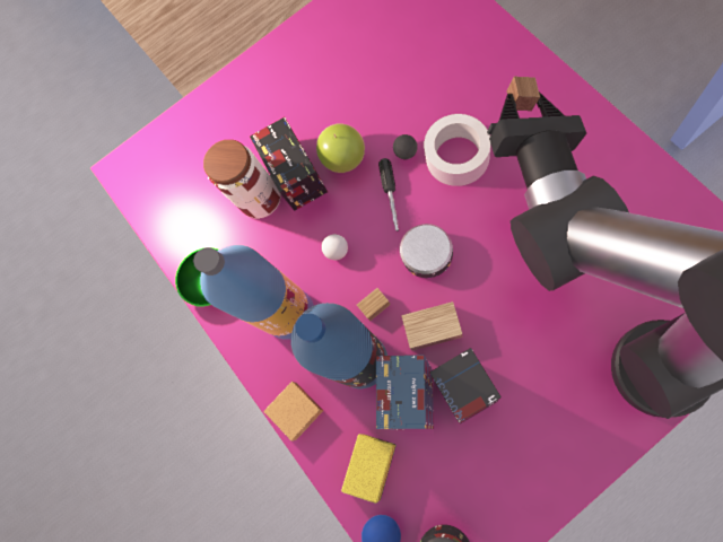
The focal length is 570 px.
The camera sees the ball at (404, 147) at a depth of ninety-six centimetres.
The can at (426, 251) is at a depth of ninety-one centimetres.
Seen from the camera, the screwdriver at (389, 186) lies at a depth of ninety-seven centimetres.
